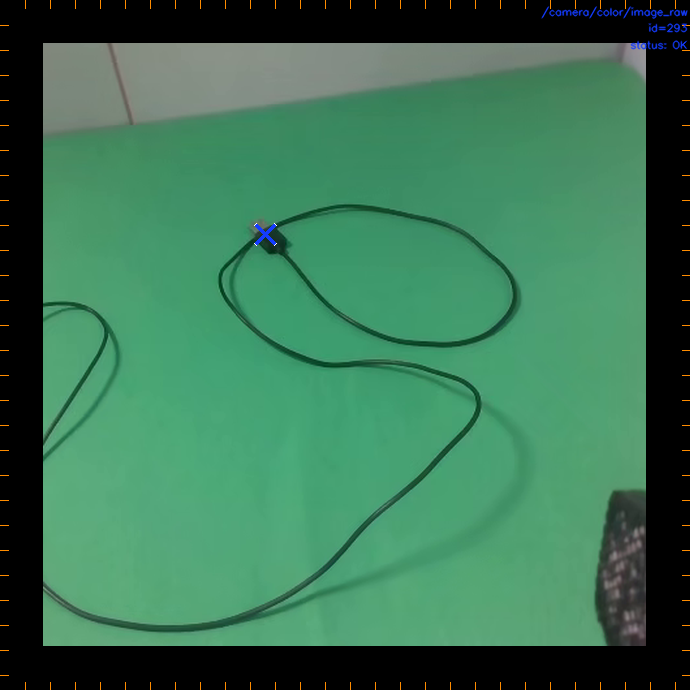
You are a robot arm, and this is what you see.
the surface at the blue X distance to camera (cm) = 52.0
